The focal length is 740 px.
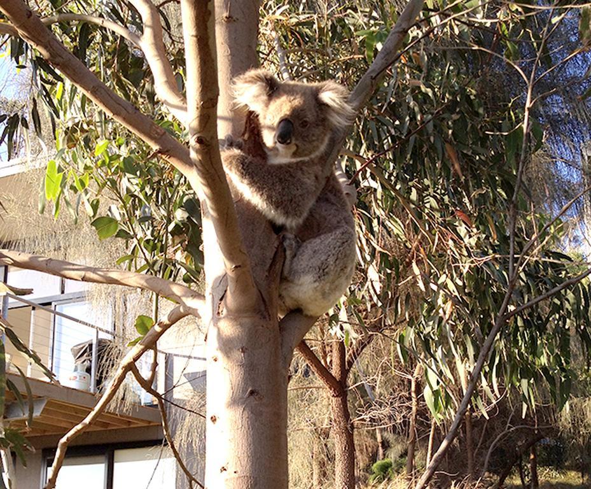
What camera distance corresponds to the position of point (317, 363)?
12.1ft

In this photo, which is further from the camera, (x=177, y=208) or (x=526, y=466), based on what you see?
(x=526, y=466)

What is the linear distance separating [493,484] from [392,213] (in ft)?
12.1

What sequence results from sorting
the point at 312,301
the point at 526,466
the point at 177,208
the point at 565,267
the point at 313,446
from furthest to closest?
the point at 526,466, the point at 313,446, the point at 565,267, the point at 177,208, the point at 312,301

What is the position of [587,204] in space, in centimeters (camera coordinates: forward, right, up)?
(436, 171, 24)

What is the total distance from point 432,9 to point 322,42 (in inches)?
36.8

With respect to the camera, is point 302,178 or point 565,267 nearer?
point 302,178

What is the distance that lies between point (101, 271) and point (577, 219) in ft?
5.77

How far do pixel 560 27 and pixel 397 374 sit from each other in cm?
221

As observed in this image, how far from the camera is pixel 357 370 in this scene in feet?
15.2

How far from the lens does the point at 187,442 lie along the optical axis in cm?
553

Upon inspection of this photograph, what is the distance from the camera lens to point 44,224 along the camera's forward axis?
6293 millimetres

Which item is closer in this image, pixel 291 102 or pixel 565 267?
pixel 291 102

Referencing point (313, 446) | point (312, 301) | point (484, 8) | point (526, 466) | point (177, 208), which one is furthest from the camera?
point (526, 466)

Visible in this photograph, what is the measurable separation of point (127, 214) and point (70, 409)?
4215 mm

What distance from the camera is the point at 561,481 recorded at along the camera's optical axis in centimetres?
694

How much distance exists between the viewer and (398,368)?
4.95m

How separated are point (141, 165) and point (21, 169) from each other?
14.7 ft

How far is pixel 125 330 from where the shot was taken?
5.77 meters

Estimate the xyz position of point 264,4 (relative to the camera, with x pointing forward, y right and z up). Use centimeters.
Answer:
(337, -14, 109)

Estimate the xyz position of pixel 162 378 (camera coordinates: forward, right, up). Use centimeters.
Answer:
(691, -124, -125)

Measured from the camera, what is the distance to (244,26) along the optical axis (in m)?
1.49

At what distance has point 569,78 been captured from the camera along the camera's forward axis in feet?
15.2
